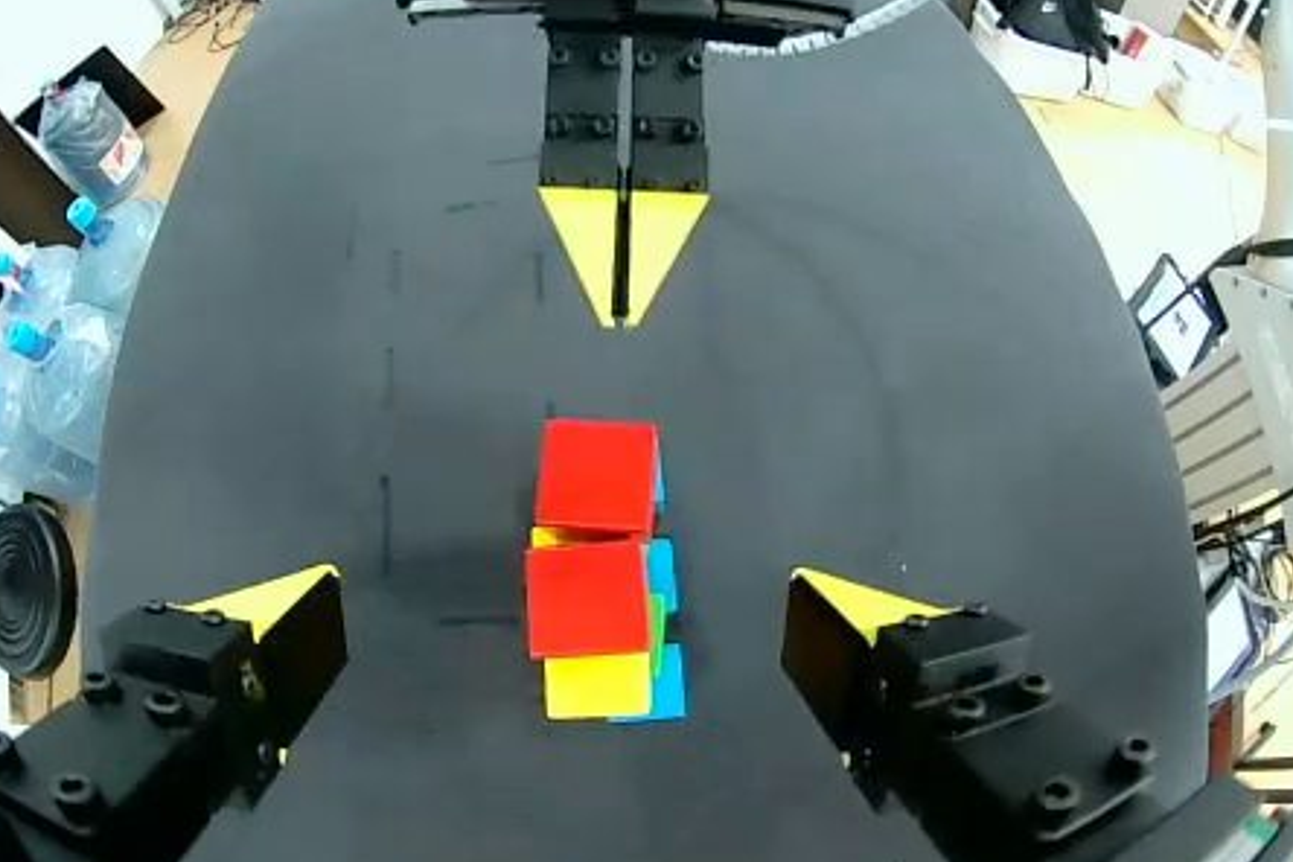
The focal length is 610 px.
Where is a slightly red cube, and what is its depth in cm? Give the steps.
Pixel: (586, 589)
Edge pixels: (529, 602), (649, 597)
Apparent size = √((649 - 529)² + (602 - 597)²) = 120 px
Real size ≈ 3.1 cm
Distance from the camera = focal length · real size / apparent size = 610 · 3.1 / 120 = 15.8 cm
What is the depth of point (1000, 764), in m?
0.041
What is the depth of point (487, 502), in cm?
28.1
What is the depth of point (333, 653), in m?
0.097
